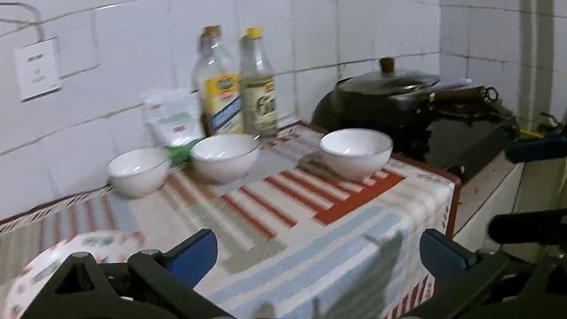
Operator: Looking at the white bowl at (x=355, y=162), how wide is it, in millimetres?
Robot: I'd say 109 millimetres.
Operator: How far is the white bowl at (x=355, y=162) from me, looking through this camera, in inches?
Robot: I'd say 18.8 inches.
